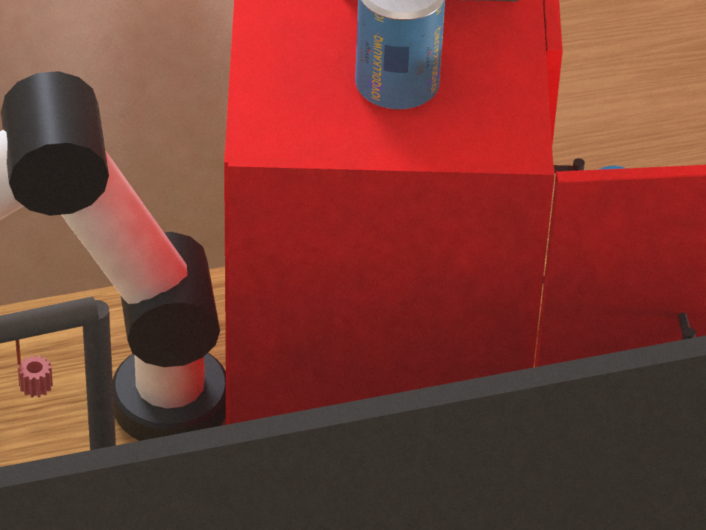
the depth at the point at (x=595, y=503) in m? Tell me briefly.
2.27 m.
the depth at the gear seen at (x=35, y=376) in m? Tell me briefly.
2.38 m.
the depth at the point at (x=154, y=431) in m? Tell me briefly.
2.74 m.
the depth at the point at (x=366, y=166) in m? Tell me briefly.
2.34 m.
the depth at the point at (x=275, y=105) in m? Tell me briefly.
2.39 m.
